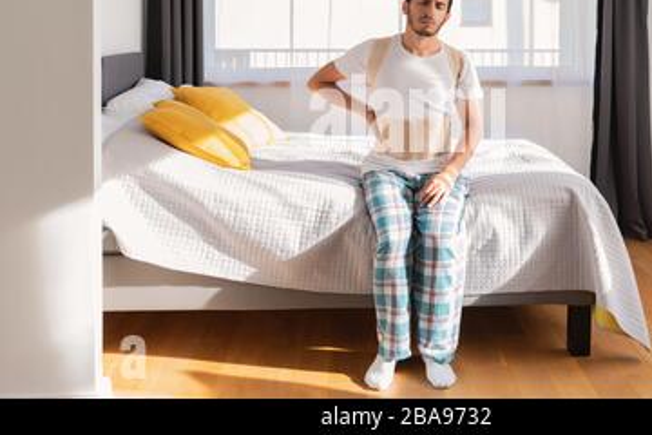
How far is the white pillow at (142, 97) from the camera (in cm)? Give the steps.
Endpoints: (105, 113), (166, 82)
Real size ≈ 26.6 cm
Apparent size = √((166 - 105)² + (113 - 82)²) = 68 px
Focal length ≈ 1070 px
Distance from the camera = focal length · real size / apparent size = 1070 · 26.6 / 68 = 418.6 cm
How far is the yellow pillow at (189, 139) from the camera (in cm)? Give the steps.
Endpoints: (145, 111), (251, 164)
Real size ≈ 39.4 cm
Apparent size = √((251 - 145)² + (164 - 111)²) = 119 px
Distance from the camera = focal length · real size / apparent size = 1070 · 39.4 / 119 = 354.3 cm
